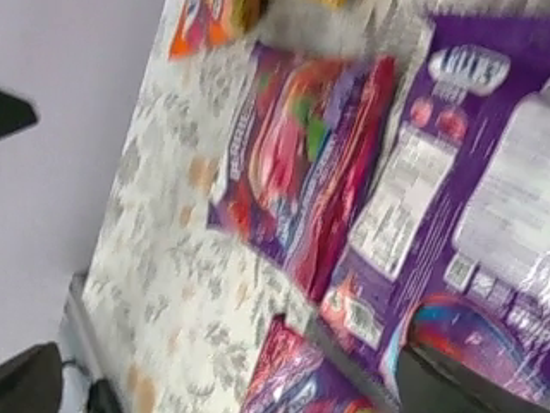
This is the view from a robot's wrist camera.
From the end effector fingertips to the purple candy packets near 538,195 it is 0.15 meters.
